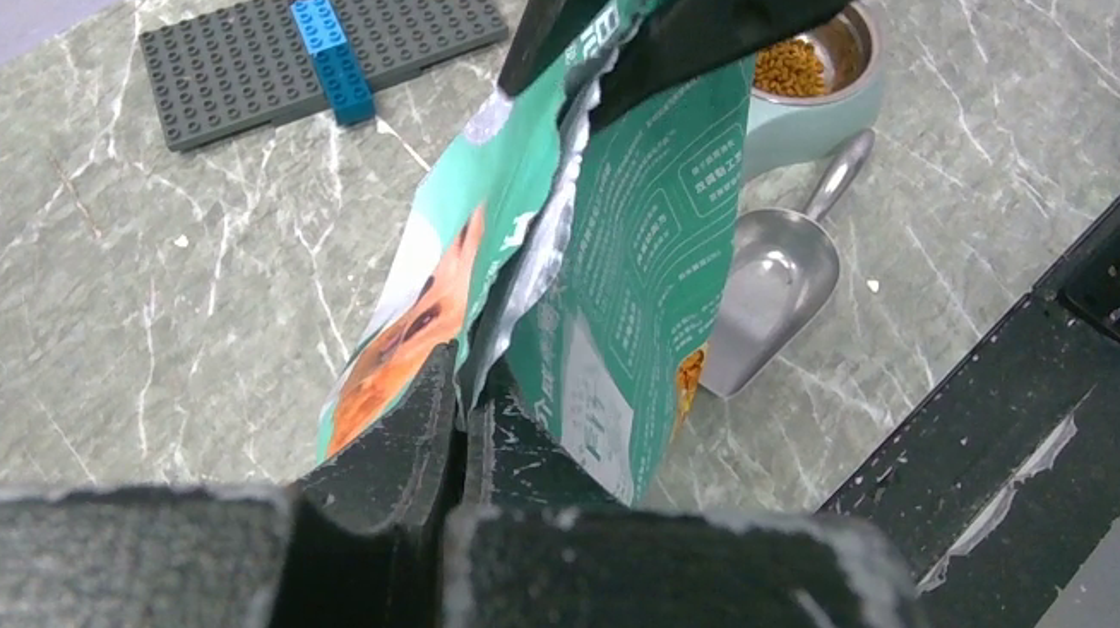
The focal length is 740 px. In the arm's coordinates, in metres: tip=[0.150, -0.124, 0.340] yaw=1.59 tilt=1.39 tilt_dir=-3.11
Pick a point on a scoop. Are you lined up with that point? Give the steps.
Scoop: pixel (783, 264)
Where the gripper would land if lowered straight down: (476, 363)
Gap right in the picture ≈ 0.191 m
Gap up in the picture ≈ 0.206 m
Picture right, in the arm's axes = (cos(yaw), sin(yaw)) = (cos(1.59), sin(1.59)) = (-0.019, 1.000)
Picture up, in the arm's axes = (-sin(yaw), cos(yaw)) = (-1.000, -0.019)
Move = gap right × picture right + gap up × picture up = 0.191 × (-0.019, 1.000) + 0.206 × (-1.000, -0.019) = (-0.210, 0.187) m
New position = tip + move = (0.150, -0.124) + (-0.210, 0.187) = (-0.060, 0.063) m
Length of the move = √((-0.210)² + 0.187²) = 0.281 m
Lined up (within 0.02 m)? 0.281 ≥ 0.02, so no
